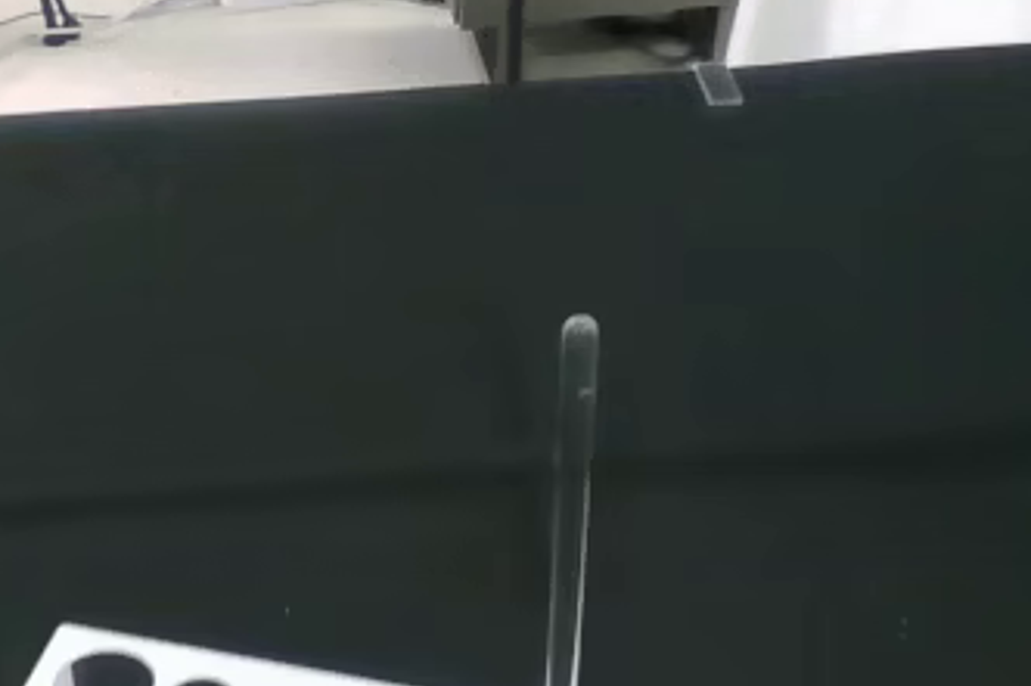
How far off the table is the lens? 488 mm.
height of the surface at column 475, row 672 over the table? 0 mm.
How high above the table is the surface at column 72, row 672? 80 mm.
